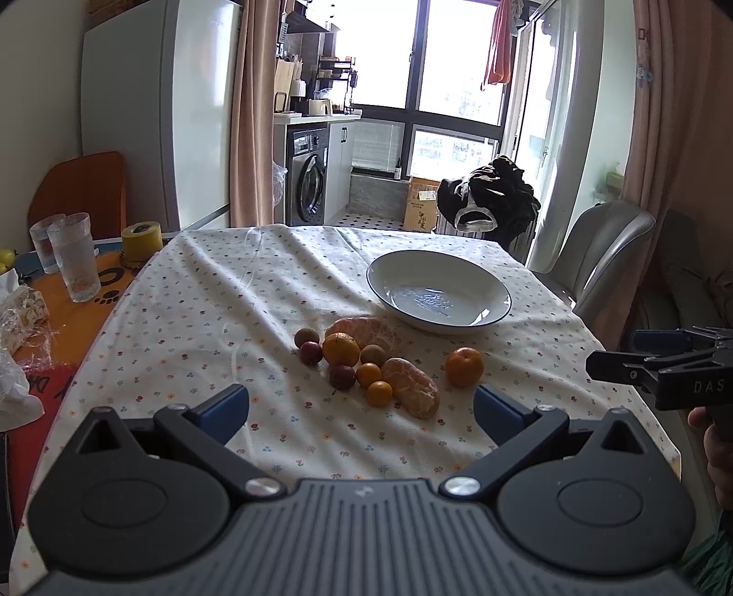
What's the camera-distance offset of pixel (455, 23) beyond pixel (588, 415) (metres)? Number only. 1.69
Please report the distance between the lens and pixel (456, 224). [metres] Number only. 1.39
Would you say pixel (432, 170) lies more than 6 m from where the camera is? no
From the camera's viewpoint, is pixel (289, 452) closer in than pixel (550, 164)? yes
Distance between pixel (455, 23) and pixel (432, 170) please
[metres] Number only. 1.41
